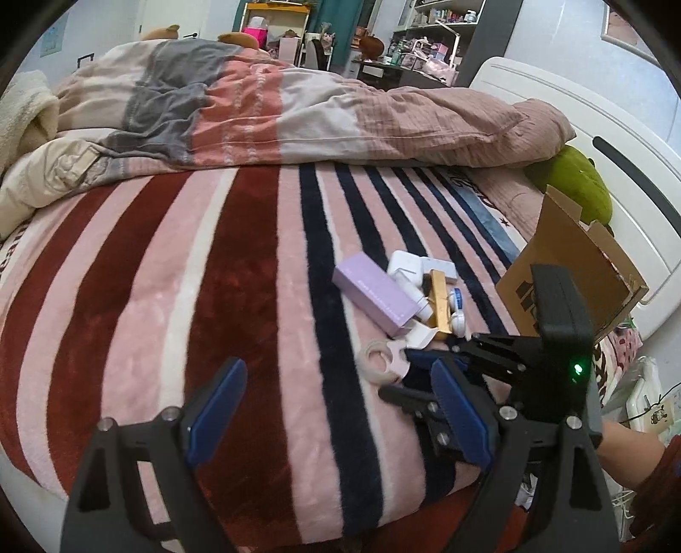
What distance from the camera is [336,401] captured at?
0.188m

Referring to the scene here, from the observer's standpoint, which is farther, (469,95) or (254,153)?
(469,95)

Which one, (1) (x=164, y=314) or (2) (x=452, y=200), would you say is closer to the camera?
(1) (x=164, y=314)

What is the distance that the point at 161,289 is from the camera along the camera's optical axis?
0.682ft

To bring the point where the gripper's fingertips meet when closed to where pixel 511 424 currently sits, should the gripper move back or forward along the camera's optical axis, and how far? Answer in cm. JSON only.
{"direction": "back", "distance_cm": 6.9}

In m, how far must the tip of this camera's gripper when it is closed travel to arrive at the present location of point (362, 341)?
0.105

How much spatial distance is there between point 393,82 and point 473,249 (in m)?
1.393

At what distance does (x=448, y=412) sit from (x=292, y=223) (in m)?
0.283

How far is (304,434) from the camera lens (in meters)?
0.163

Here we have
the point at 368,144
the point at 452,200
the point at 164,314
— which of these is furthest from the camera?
the point at 452,200

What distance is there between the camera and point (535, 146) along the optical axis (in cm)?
47.7

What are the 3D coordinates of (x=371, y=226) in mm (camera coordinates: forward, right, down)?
(357, 45, -86)

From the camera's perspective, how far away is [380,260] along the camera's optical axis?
314 millimetres

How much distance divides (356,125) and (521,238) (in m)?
0.439

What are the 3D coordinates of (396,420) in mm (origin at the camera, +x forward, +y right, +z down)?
(187, 46, 106)

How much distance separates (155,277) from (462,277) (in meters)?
0.372

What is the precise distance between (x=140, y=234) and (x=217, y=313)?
0.531ft

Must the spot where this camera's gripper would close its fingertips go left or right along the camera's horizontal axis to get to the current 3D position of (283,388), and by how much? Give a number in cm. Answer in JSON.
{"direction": "left", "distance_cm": 4.2}

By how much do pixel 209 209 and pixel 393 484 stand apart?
0.358m

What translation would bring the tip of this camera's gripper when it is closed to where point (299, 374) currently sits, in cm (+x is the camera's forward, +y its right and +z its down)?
(6.4, -3.1, 3.2)

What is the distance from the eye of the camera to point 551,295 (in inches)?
4.20

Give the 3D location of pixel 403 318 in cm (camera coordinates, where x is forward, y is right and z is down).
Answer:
(22.9, 5.8, 2.8)

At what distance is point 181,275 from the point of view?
224 millimetres

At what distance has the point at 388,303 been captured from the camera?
235mm

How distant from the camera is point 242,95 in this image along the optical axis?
0.348 m

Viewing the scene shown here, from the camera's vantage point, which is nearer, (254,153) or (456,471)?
(456,471)

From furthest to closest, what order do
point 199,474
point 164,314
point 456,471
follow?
1. point 164,314
2. point 456,471
3. point 199,474
